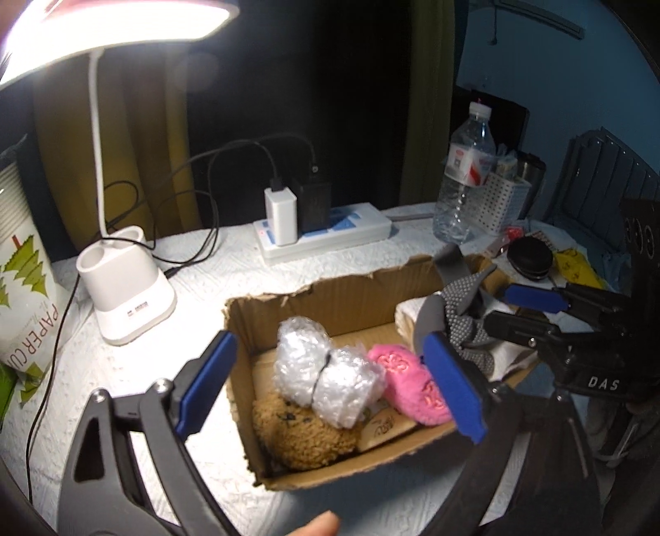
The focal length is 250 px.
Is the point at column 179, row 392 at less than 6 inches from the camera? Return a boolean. True
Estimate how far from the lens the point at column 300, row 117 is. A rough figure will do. 25 inches.
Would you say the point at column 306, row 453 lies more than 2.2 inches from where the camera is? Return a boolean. True
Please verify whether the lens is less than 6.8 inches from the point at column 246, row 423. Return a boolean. True
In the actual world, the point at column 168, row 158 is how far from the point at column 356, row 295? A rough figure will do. 16 inches.
